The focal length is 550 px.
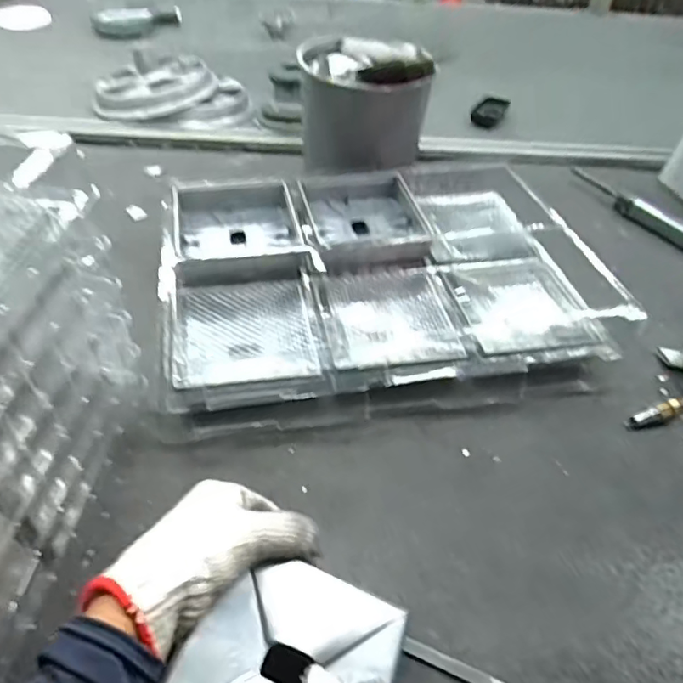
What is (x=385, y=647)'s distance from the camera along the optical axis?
0.35 metres

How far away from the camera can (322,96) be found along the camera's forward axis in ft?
2.35

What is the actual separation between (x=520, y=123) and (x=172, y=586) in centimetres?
136.8

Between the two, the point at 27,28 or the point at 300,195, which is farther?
the point at 27,28

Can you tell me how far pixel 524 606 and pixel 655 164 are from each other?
2.910ft

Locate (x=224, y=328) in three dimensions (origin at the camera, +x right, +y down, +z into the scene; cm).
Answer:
(-11.8, -1.3, 55.4)

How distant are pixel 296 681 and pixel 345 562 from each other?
4.52 inches

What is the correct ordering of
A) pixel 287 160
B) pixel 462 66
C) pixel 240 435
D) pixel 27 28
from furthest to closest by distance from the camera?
pixel 462 66
pixel 27 28
pixel 287 160
pixel 240 435

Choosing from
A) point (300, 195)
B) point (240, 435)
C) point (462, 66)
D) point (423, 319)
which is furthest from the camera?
point (462, 66)

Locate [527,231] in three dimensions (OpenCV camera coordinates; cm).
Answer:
(23.8, -14.0, 70.2)

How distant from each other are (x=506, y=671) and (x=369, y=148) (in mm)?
594

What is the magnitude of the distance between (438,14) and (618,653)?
62.86 inches

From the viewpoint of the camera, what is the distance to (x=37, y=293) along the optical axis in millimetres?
326

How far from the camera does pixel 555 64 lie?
124.8 cm

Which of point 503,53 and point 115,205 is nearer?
point 115,205

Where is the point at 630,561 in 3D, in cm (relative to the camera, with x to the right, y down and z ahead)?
(23.6, 18.0, 44.9)

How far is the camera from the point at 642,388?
23.40 inches

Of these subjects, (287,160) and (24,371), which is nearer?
(24,371)

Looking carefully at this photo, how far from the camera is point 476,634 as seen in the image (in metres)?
0.40

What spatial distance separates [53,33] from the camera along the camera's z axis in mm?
1230

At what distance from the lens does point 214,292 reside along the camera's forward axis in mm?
585

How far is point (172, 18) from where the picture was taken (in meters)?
1.32

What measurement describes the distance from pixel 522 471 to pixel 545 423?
0.206 feet
